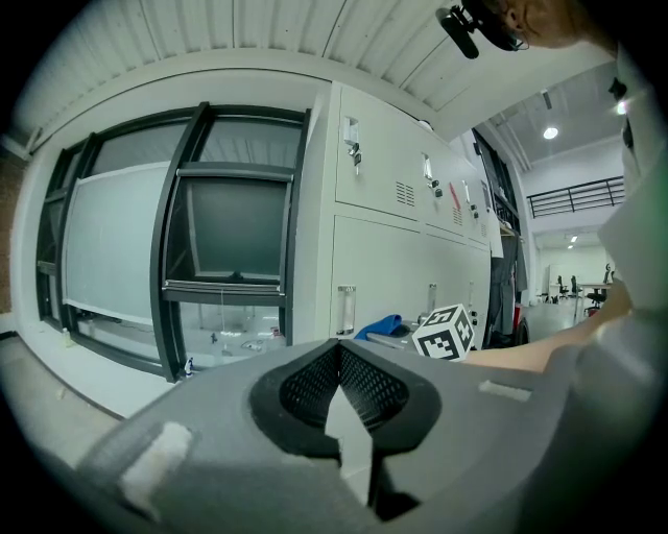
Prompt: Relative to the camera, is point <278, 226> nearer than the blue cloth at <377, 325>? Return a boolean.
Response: false

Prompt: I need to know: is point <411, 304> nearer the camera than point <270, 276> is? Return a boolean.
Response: true

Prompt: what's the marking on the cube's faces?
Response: Black and white square fiducial-style markers

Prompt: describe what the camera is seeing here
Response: A fisheye wrist view of a gripper in a white room with dark-framed windows, a bank of pale metal lockers, and a person leaning in at the right.

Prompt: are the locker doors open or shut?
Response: The locker doors are shut.

